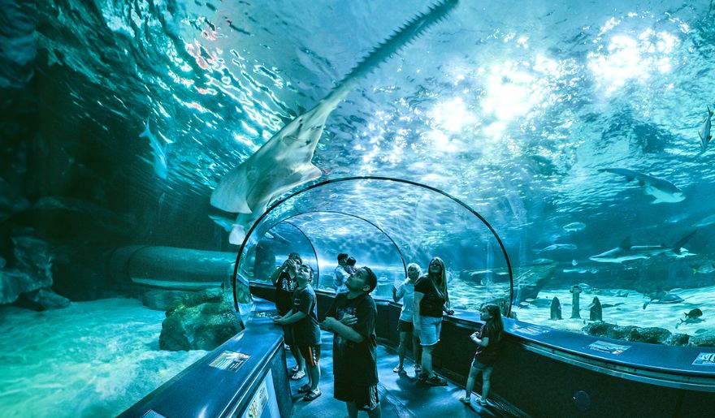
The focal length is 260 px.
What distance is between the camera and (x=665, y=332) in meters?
6.50

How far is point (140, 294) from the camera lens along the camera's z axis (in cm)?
1118

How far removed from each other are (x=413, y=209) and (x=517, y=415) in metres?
10.0

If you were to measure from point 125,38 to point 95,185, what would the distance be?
7.25 m

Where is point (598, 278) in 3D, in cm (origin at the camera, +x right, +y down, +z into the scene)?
(2740, 795, 2916)

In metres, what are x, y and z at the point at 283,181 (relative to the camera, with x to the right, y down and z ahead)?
(-1.66, -0.62, 5.78)

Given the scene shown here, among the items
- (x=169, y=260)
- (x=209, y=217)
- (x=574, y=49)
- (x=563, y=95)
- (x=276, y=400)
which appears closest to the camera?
(x=276, y=400)

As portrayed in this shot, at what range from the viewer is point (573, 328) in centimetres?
1559

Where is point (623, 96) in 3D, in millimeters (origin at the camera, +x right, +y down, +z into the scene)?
(6492, -2755, 6254)

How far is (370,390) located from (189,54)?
4.80 m

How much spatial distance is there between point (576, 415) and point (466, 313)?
2894 mm

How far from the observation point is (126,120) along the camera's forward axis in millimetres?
5164

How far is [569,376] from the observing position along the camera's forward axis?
3236 mm

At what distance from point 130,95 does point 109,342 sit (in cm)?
710

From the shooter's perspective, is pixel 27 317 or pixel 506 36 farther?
pixel 27 317

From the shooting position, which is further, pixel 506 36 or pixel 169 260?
pixel 169 260

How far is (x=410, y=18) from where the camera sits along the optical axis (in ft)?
10.6

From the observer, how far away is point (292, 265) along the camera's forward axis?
477cm

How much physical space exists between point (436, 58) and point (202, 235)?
8332mm

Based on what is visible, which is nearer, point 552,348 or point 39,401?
point 552,348

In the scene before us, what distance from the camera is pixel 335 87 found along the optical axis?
407cm

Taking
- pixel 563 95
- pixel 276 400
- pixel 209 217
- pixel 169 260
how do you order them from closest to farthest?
1. pixel 276 400
2. pixel 563 95
3. pixel 209 217
4. pixel 169 260

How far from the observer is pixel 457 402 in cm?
423
